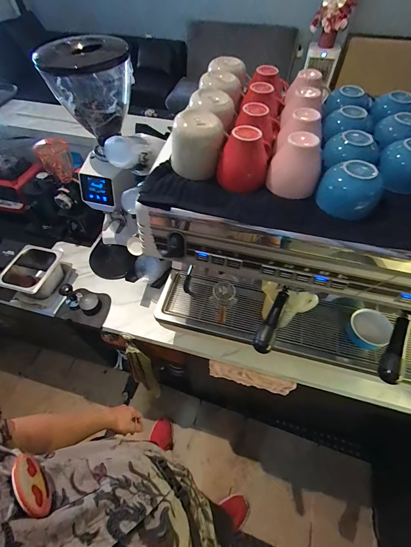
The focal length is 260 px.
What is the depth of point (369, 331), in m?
0.602
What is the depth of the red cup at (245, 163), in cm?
44.0
